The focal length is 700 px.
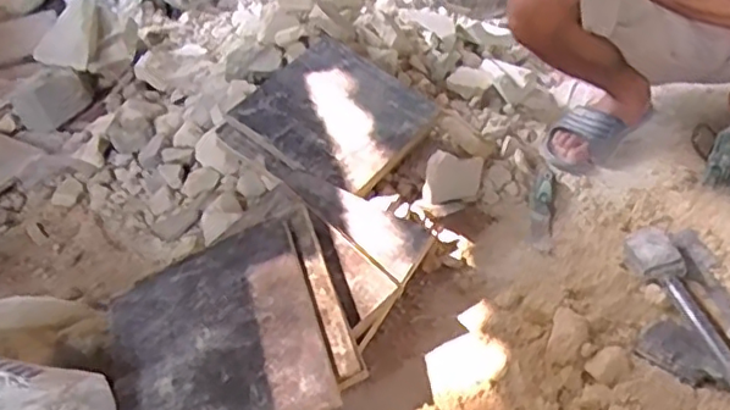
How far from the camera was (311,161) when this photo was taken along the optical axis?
40.57 inches

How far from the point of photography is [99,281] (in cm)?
102.8

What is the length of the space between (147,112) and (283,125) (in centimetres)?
37.9

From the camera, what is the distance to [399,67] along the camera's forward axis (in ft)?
4.226

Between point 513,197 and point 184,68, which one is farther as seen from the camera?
point 184,68

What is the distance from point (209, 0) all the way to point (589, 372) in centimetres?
142.5

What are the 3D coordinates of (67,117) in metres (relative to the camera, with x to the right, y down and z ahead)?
(-0.578, -0.170, 1.369)

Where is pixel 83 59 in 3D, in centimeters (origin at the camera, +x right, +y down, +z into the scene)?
(-56.2, -29.1, 140.7)

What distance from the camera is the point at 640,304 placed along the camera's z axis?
0.902 meters

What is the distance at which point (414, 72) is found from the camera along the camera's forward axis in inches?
51.88

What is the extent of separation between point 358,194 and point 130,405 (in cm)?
41.3

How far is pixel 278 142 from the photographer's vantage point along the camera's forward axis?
1.048 metres

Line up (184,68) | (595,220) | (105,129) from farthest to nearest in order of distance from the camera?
(184,68)
(105,129)
(595,220)

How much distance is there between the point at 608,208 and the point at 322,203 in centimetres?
43.6

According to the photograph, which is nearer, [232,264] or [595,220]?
[232,264]

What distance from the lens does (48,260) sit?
1.081m

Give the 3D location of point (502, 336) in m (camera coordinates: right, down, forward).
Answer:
(0.174, 0.166, 0.892)

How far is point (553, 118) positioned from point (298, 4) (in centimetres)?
51.0

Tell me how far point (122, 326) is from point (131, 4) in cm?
120.3

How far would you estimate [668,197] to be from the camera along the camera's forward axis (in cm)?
106.5

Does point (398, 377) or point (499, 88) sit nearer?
point (398, 377)

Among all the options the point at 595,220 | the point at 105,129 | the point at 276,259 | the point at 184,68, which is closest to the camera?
the point at 276,259

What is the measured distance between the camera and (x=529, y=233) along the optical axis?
1.042 metres
